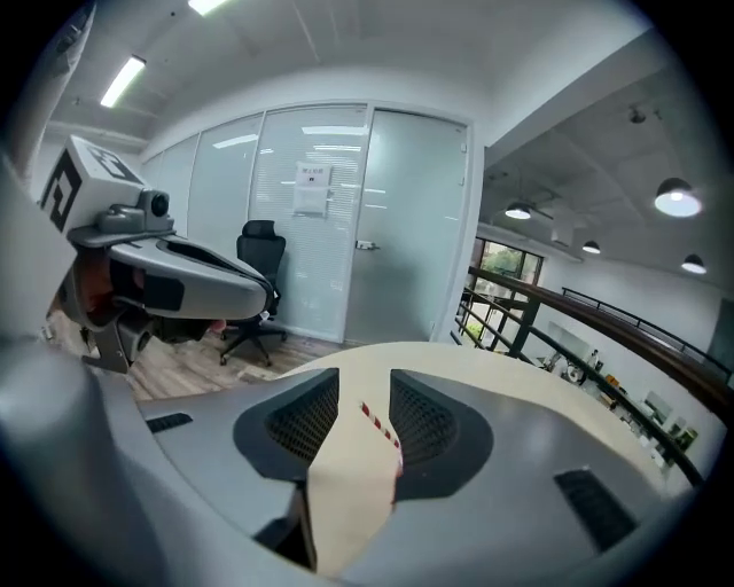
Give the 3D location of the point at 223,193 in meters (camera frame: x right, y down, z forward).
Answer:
(-1.562, -1.064, 1.436)

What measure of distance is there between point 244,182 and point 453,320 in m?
2.499

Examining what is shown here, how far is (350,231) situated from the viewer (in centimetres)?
144.7

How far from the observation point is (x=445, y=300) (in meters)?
1.528

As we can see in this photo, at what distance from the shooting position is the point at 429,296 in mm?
1559

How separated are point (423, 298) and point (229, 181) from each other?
2.361 metres

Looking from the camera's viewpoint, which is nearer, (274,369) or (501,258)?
(274,369)

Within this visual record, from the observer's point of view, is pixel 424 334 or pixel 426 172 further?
pixel 424 334

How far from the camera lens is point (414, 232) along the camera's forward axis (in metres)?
1.422

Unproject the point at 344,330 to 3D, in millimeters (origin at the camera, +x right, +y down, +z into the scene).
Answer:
(-212, 411, 1716)

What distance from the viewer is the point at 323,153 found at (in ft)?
4.208

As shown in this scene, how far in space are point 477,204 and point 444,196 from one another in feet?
0.979

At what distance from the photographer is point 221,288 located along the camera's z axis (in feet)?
0.286

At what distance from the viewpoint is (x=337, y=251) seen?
1.511 metres

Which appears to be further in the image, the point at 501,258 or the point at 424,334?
the point at 501,258

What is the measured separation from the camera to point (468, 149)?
1.150 meters

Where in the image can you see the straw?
(379, 425)

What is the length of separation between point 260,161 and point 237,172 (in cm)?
31.0
